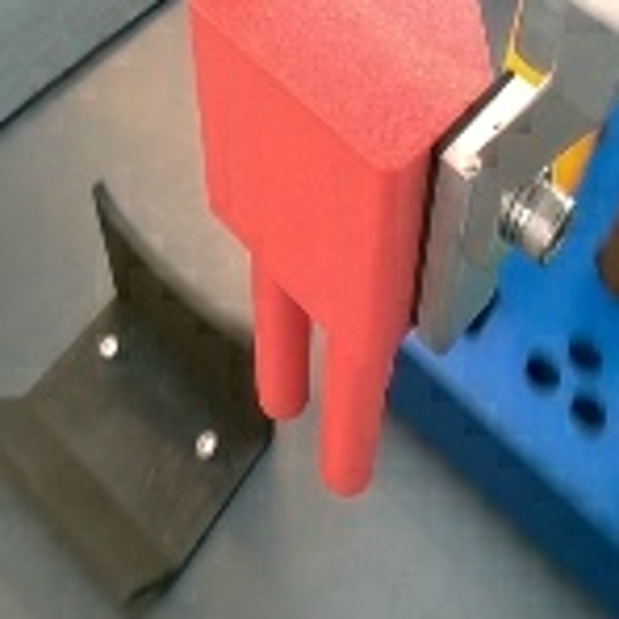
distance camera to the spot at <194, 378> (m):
0.375
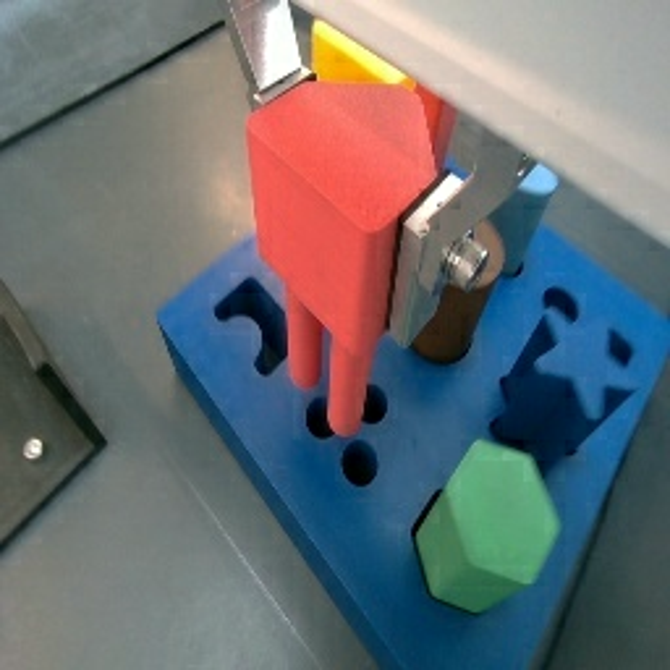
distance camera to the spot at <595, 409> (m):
0.168
